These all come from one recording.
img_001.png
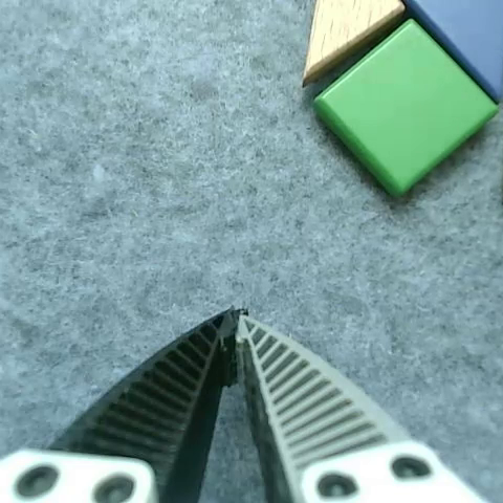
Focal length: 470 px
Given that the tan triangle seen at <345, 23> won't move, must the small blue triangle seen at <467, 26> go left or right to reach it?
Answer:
left
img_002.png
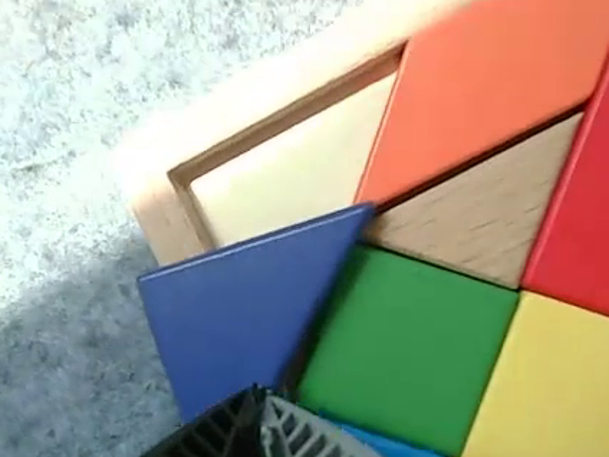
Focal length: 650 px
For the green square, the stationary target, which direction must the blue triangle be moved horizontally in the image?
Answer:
right
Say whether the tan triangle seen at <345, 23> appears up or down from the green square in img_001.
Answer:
up
